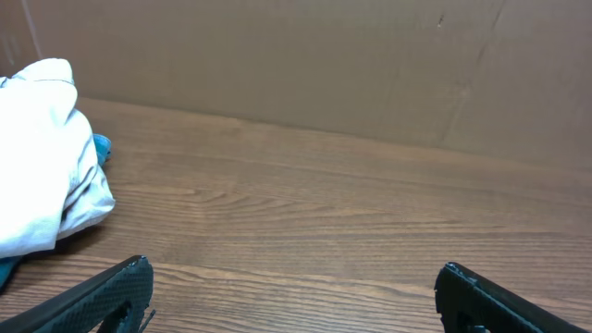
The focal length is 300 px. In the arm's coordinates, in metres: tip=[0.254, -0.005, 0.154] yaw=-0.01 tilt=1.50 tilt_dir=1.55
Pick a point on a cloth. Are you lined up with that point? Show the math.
Cloth: pixel (56, 198)
Spot straight below the gripper: below the picture
Error right in the picture ≈ -0.179 m
Error up in the picture ≈ 0.129 m
Picture right, in the arm's axes = (cos(yaw), sin(yaw)) = (cos(-0.01), sin(-0.01)) = (1.000, -0.010)
Picture up, in the arm's axes = (-sin(yaw), cos(yaw)) = (0.010, 1.000)
Move = error right × picture right + error up × picture up = -0.179 × (1.000, -0.010) + 0.129 × (0.010, 1.000) = (-0.178, 0.131) m
Goal = tip + move = (0.254, -0.005) + (-0.178, 0.131) = (0.076, 0.126) m
Length of the move = √((-0.178)² + 0.131²) = 0.221 m
Lined up (within 0.02 m)? 0.221 ≥ 0.02, so no
